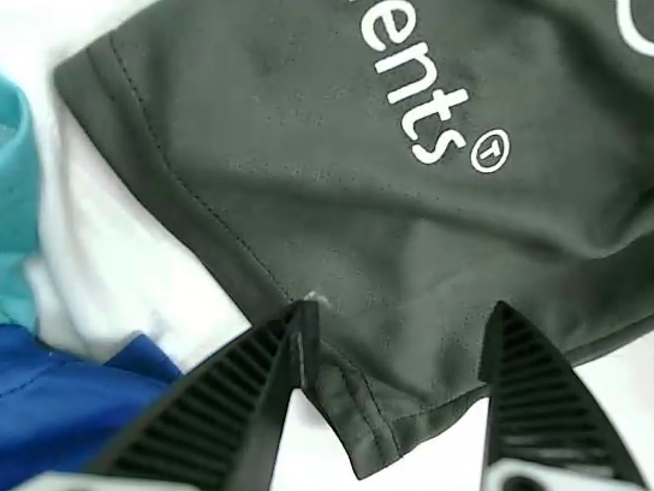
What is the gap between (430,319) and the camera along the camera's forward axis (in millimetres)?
179

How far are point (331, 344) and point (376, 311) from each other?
19 millimetres

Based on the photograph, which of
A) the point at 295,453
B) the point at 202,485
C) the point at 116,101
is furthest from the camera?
the point at 295,453

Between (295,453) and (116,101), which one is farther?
(295,453)

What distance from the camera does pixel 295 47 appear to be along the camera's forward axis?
0.447ft

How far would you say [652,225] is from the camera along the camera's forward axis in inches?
6.51

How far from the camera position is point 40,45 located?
135mm

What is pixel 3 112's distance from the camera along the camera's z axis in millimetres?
129

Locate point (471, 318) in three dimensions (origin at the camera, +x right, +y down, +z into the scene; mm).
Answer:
(48, 24, 180)

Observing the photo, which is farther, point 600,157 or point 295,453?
point 295,453

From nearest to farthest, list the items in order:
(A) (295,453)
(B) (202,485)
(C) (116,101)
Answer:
(B) (202,485)
(C) (116,101)
(A) (295,453)

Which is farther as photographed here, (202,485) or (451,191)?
(451,191)

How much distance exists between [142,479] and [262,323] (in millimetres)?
46

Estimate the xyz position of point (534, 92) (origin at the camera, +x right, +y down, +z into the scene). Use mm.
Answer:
(55, -41, 145)

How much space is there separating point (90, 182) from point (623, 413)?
0.207 meters

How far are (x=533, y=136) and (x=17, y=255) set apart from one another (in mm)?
146

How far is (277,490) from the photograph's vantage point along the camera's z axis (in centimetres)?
23.1

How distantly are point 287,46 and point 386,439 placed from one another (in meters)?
0.132

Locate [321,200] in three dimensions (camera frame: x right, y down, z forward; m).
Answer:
(-0.002, -0.013, 0.154)

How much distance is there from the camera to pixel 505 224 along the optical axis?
6.40 inches

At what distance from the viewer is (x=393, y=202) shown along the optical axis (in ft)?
0.505

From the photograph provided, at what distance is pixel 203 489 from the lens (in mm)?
79

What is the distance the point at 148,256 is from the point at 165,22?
0.223 ft
